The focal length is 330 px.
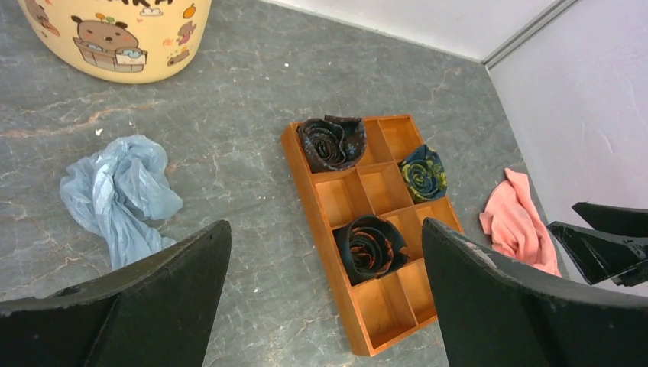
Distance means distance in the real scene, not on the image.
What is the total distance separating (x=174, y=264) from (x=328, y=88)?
0.579 m

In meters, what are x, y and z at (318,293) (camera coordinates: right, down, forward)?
(-0.016, 0.156, 0.471)

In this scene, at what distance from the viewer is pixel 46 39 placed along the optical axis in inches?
15.52

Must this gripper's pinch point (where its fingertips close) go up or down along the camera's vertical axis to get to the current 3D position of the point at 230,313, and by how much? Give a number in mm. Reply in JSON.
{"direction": "down", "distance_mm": 142}

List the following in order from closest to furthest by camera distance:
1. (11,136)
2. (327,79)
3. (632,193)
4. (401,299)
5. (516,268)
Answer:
(516,268), (11,136), (401,299), (327,79), (632,193)

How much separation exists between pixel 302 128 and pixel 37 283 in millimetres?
354

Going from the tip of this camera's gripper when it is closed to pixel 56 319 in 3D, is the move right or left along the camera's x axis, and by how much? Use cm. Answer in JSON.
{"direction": "left", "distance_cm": 4.2}

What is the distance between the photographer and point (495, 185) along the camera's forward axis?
2.479 feet

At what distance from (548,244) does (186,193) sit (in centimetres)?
68.3

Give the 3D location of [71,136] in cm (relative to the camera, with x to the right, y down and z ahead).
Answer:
(-32.0, -6.0, 40.5)

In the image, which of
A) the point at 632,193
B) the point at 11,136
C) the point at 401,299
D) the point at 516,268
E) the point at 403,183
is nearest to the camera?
the point at 516,268

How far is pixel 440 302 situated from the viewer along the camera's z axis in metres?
0.123

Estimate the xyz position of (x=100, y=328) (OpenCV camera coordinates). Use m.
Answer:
(-0.044, 0.028, 0.063)

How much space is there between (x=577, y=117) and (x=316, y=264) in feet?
2.409

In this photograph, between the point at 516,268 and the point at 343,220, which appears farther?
the point at 343,220

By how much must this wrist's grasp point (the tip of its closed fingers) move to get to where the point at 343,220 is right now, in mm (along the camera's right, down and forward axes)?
(25, 39, 385)

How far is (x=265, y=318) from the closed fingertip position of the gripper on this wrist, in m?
0.328

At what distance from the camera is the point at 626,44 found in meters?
0.704

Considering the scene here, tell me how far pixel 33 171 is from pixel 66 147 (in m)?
0.042

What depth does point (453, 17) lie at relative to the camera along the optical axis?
2.644 feet

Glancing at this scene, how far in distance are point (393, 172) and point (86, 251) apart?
1.474 feet

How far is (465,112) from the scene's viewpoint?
0.812 metres

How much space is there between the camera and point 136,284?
7.7 centimetres

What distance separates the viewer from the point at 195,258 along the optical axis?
107 millimetres

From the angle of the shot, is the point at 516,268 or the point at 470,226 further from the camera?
the point at 470,226

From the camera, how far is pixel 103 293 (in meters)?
0.071
